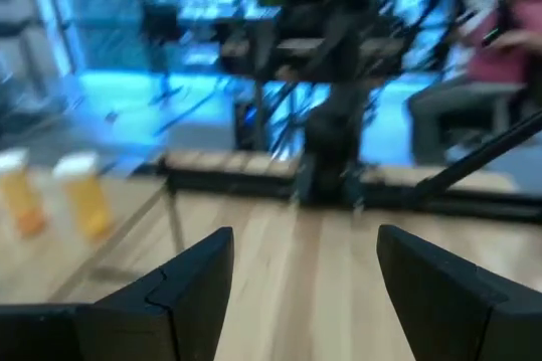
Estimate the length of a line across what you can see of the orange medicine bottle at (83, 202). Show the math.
Actual span ~ 6.9 cm
Opposite edges: (73, 154), (92, 239)
Span in the image = sqrt((92 - 73)**2 + (239 - 154)**2) = 87 px
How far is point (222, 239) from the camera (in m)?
0.09
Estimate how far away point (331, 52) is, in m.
0.28
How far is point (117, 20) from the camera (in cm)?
387.5
